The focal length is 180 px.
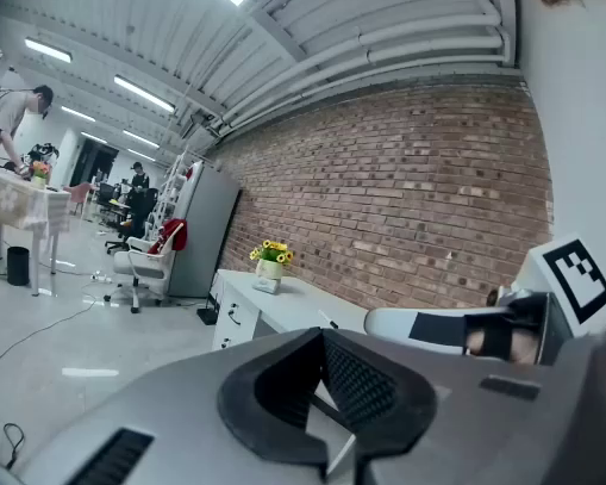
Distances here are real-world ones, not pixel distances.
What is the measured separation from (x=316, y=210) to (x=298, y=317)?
2.984 ft

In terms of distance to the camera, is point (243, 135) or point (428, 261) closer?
point (428, 261)

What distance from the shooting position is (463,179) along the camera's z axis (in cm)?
73.1

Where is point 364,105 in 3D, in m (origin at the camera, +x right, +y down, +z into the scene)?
(0.509, -1.174, 1.257)

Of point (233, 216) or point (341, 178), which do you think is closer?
point (341, 178)

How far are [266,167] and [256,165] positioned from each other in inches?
9.75

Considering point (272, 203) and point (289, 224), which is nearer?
point (289, 224)

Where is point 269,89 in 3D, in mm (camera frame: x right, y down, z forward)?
(-443, -1880, 1824)

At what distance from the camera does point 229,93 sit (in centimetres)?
229.6

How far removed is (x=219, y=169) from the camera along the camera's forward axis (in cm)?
297.4

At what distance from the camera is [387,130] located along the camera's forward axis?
3.553 ft

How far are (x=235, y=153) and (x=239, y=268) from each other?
2.00m

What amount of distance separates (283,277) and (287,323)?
701 millimetres

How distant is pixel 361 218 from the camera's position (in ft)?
3.58

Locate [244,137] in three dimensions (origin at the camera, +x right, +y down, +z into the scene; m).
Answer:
(-0.973, -1.705, 2.650)

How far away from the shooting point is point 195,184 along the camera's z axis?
1.74 m

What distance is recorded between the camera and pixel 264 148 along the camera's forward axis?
211.1 cm

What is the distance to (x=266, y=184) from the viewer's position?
187.5 centimetres

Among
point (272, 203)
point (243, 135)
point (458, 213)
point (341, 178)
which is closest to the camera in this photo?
point (458, 213)

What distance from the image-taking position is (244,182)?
7.240 ft

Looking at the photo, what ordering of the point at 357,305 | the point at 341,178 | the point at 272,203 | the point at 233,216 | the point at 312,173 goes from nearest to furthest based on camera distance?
the point at 357,305 → the point at 341,178 → the point at 312,173 → the point at 272,203 → the point at 233,216

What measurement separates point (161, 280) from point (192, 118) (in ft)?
9.97

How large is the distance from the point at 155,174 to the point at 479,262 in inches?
252.43
